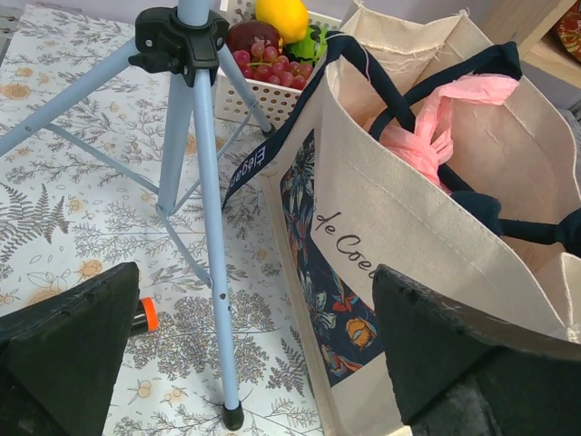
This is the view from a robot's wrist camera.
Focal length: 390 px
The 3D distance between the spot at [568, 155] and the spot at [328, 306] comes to 22.4 centimetres.
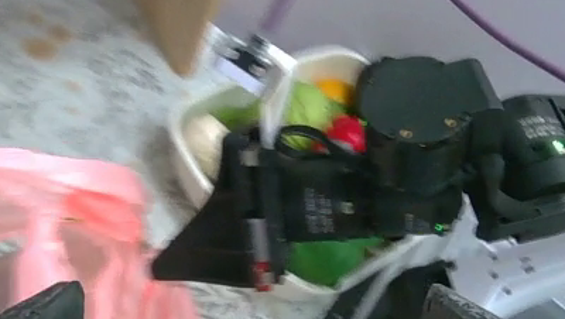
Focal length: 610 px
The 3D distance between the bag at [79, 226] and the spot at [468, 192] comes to 23.5 centimetres.
